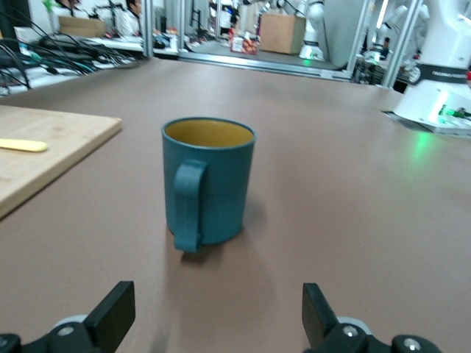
The estimated width of the cup is seven centimetres.
Measured along its longest side, the cup is about twelve centimetres.
The estimated depth of the cup from the camera is twenty-two centimetres.
